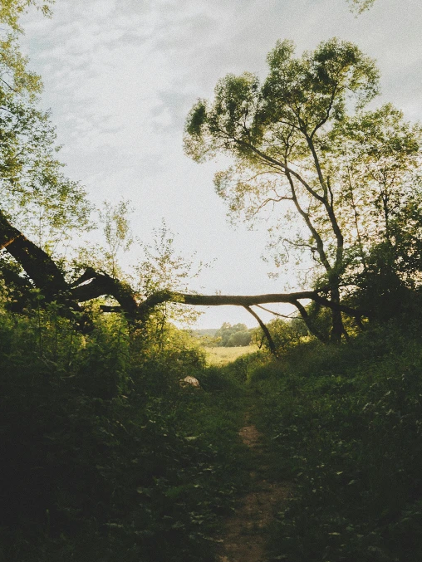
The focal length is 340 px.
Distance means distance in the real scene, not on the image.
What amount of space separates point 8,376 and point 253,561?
3.84m

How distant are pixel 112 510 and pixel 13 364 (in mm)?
2367

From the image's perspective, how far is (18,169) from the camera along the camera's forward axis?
13243mm

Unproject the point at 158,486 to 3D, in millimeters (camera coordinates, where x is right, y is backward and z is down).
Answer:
(-784, -5088, 3056)

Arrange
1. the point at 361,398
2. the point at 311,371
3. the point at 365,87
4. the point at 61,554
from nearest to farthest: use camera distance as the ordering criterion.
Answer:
the point at 61,554 → the point at 361,398 → the point at 311,371 → the point at 365,87

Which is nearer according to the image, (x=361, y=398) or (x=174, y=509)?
(x=174, y=509)

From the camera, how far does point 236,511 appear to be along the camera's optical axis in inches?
198

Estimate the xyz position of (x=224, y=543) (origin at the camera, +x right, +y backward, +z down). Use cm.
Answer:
(17, -429, 327)

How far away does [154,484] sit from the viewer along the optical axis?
5251 mm

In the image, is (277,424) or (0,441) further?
(277,424)

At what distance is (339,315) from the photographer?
63.1 ft

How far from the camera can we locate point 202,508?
4870mm

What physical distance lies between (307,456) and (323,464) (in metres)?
0.60

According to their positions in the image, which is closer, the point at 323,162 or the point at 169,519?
the point at 169,519

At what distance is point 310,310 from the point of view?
2068 centimetres

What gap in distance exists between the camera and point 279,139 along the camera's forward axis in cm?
2293

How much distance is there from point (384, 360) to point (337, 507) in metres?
7.71

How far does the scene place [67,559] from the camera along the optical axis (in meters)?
3.44

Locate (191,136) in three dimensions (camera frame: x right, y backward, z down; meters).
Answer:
(-1.36, -23.62, -9.98)

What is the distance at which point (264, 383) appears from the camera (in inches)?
597

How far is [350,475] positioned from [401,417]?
4.80ft

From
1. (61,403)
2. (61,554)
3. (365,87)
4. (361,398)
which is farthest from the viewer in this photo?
(365,87)

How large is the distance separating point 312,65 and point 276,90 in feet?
7.89
